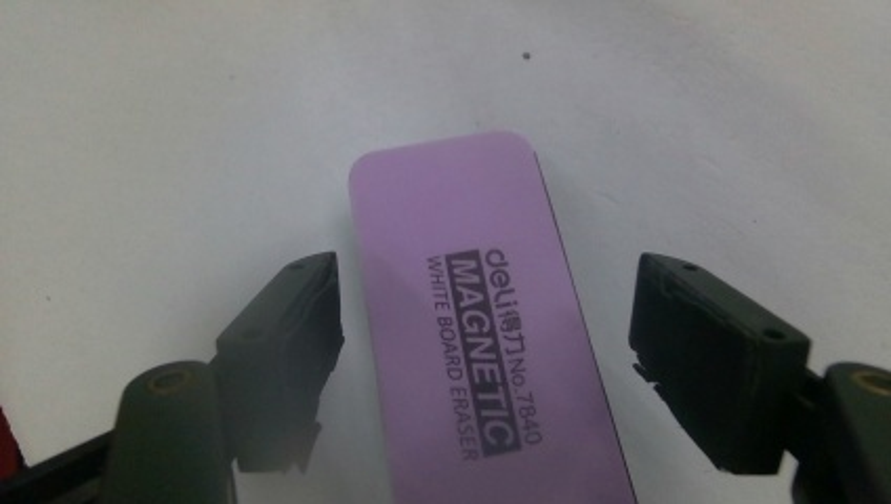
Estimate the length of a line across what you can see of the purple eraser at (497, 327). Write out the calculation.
Physical size ≈ 4.0 cm
Edges: (375, 345), (581, 315)
Apparent size = √((581 − 375)² + (345 − 315)²) = 208 px
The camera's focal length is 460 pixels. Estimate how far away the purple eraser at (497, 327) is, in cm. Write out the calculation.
Depth = focal length × physical size / apparent size = 460 × 4.0 / 208 = 8.8 cm
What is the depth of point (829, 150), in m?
0.159
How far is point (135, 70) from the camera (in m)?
0.165
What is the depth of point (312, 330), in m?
0.078
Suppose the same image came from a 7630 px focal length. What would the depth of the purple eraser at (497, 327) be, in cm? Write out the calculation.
Depth = focal length × physical size / apparent size = 7630 × 4.0 / 208 = 146.7 cm
